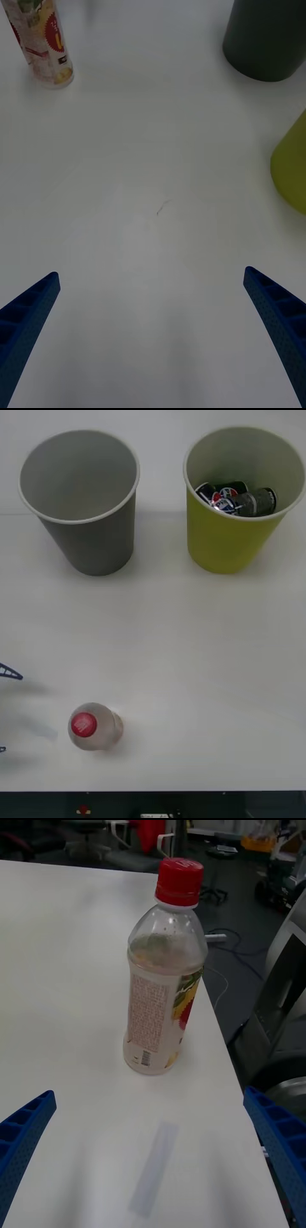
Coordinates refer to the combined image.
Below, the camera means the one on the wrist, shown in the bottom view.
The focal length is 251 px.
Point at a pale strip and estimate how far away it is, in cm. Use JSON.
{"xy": [153, 1167], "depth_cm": 22.6}
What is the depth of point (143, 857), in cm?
233.4
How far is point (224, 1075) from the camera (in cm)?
30.4
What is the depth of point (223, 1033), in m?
1.480
